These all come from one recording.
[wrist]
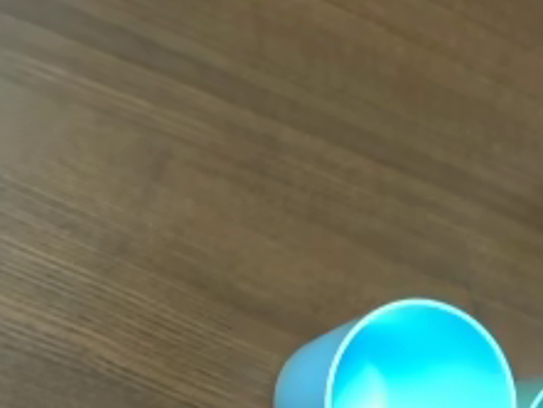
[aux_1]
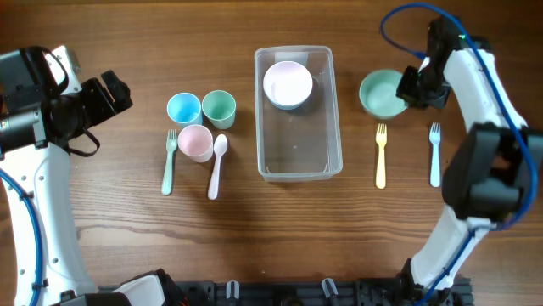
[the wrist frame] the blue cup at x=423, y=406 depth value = 33 cm
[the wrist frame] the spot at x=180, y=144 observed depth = 36 cm
